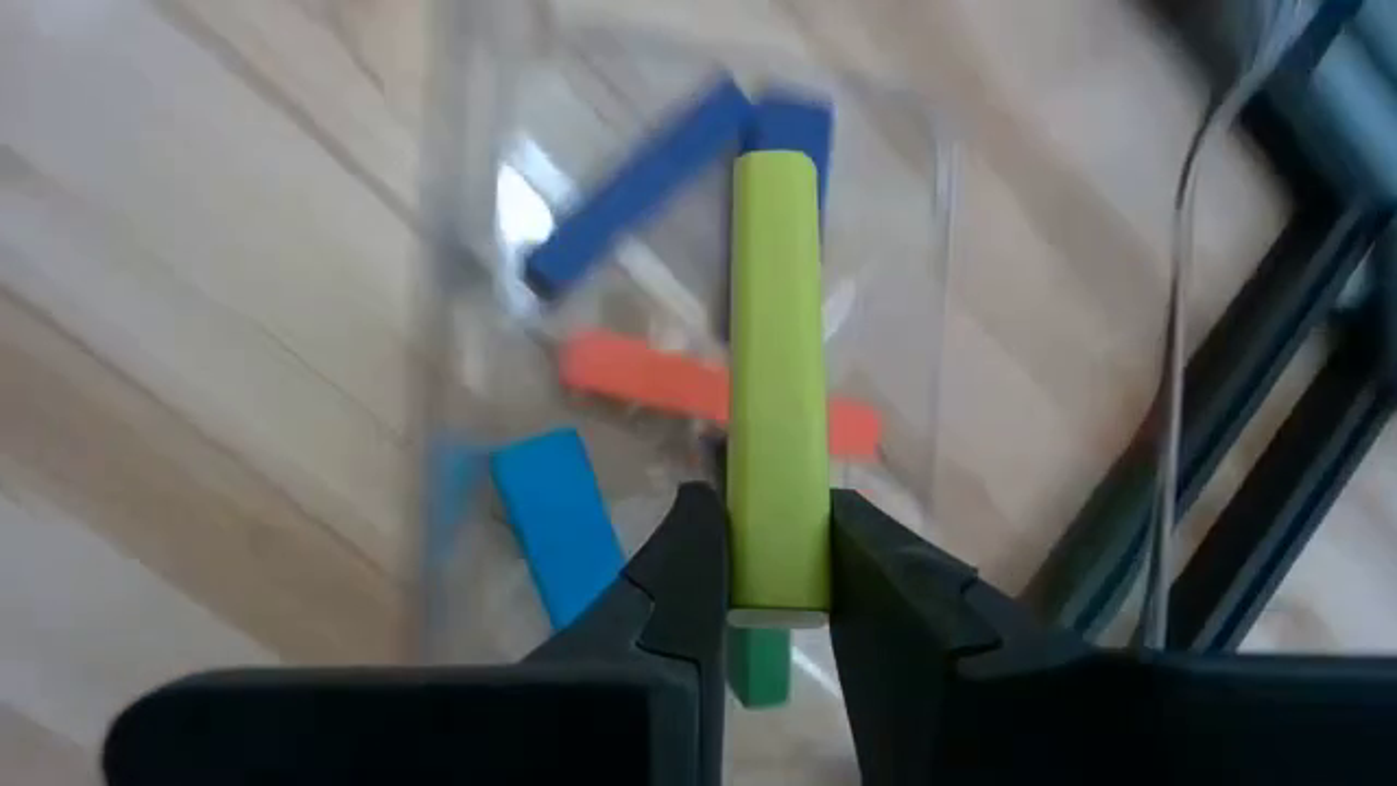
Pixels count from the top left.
1. Were the two exactly the same model, which would appear bigger in this gripper's view, the yellow-green bar seen at 778,444 or the orange bar seen at 614,367?
the yellow-green bar
2. If a scanner read the photo column by column starting from the right, which would it reach first: the blue block seen at 540,468 or the yellow-green bar seen at 778,444?
the yellow-green bar
3. Suppose the frame were flipped horizontally; would the blue block seen at 540,468 then be leftward of the yellow-green bar seen at 778,444?
no
